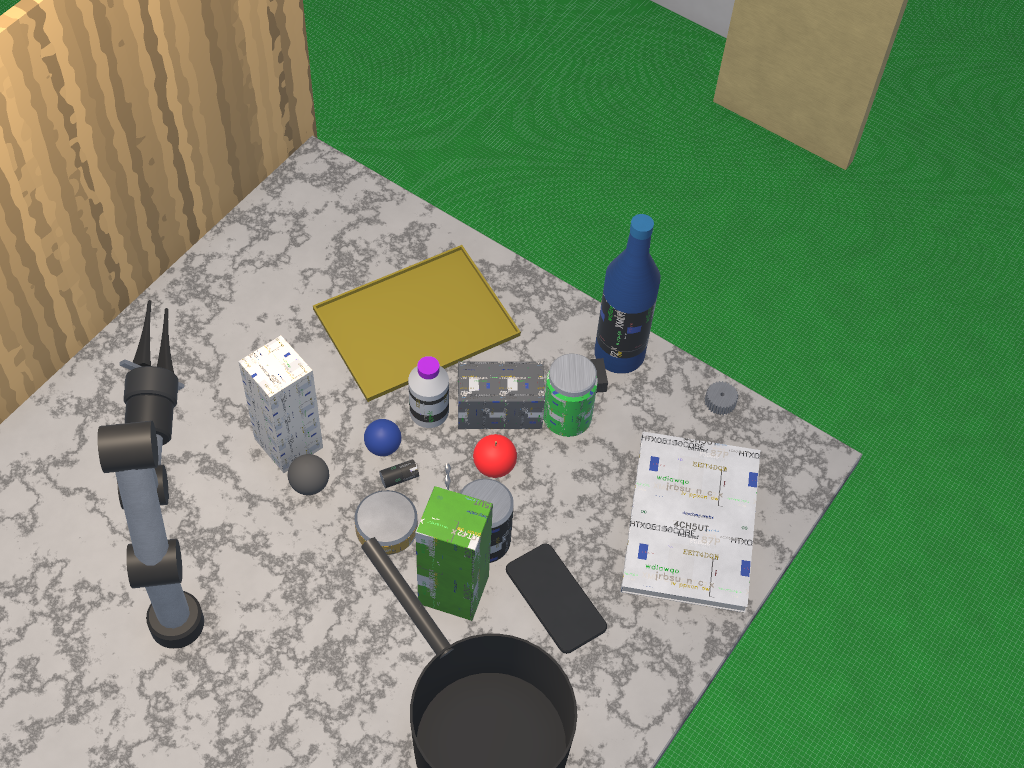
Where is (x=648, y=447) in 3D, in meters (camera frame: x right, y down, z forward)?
(0.193, 0.090, 2.072)

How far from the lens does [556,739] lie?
72.75 inches

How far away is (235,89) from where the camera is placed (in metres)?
2.138

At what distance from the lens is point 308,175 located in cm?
234.7

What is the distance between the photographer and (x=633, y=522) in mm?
2005

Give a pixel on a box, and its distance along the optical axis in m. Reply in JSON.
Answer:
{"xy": [281, 402], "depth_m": 1.911}

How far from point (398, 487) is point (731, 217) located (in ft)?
5.276

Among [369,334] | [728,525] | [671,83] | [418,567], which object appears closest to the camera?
[418,567]

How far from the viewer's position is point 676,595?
76.71 inches

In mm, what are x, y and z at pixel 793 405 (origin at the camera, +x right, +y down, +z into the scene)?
(600, 46, 3127)

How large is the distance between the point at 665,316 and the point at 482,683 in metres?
1.507

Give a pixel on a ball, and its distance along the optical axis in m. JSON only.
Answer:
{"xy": [308, 474], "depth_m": 1.987}

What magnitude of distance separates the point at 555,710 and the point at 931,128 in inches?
87.74

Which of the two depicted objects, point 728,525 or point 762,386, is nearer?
point 728,525

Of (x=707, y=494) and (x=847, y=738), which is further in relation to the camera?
(x=847, y=738)

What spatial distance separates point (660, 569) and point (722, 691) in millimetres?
888

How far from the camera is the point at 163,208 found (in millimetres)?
2140

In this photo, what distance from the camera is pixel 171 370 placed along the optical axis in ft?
6.624

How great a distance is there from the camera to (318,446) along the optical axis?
206.0cm
